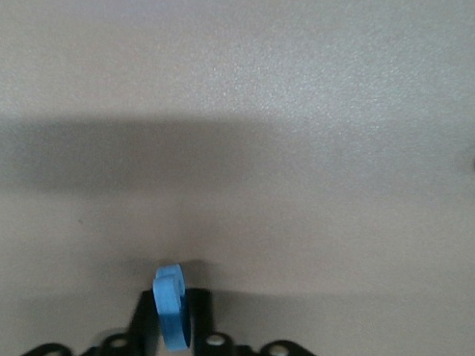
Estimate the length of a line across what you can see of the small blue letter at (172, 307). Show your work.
Physical size: about 3.2 cm
Endpoints: (165, 265), (180, 351)
Size in pixels = sqrt((180 - 165)^2 + (351 - 265)^2) = 87 px
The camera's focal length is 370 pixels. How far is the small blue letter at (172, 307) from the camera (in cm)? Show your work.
Depth = focal length * physical size / size in pixels = 370 * 3.2 / 87 = 13.6 cm
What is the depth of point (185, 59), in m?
0.142
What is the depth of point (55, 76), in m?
0.146
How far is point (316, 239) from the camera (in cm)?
15.1
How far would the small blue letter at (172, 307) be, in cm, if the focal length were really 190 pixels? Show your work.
Depth = focal length * physical size / size in pixels = 190 * 3.2 / 87 = 7.0 cm
